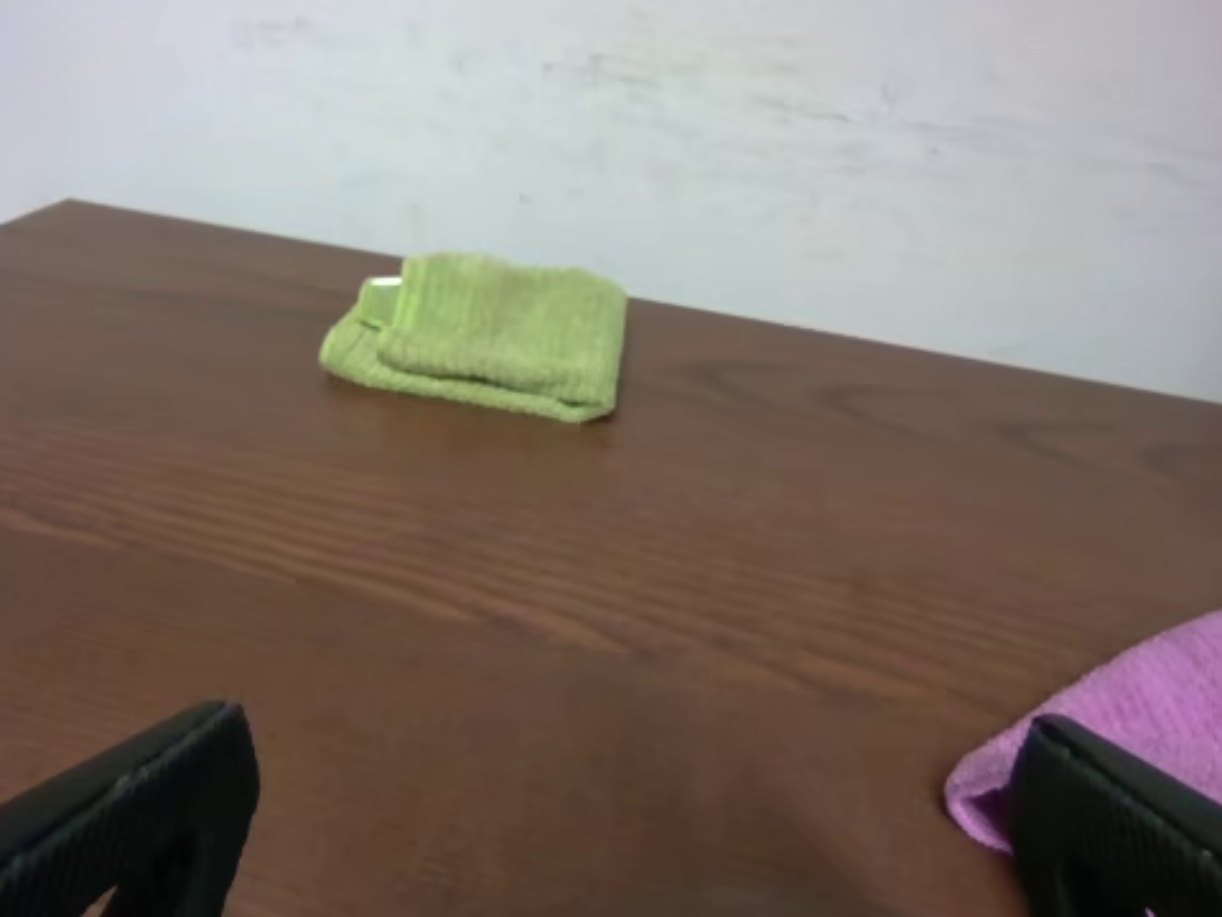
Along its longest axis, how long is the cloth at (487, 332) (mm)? 160
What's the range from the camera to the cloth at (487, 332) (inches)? 18.9
